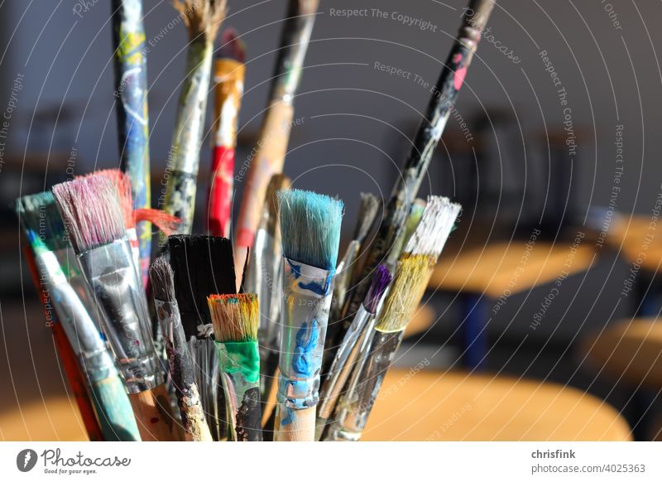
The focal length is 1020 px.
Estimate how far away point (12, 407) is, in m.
0.476
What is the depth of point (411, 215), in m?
0.420
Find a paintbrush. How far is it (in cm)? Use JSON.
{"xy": [117, 297], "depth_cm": 39.1}
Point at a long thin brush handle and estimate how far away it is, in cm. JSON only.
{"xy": [189, 132], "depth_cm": 42.1}
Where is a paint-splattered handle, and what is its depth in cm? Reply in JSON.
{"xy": [66, 356], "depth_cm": 41.7}
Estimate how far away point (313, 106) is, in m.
0.498
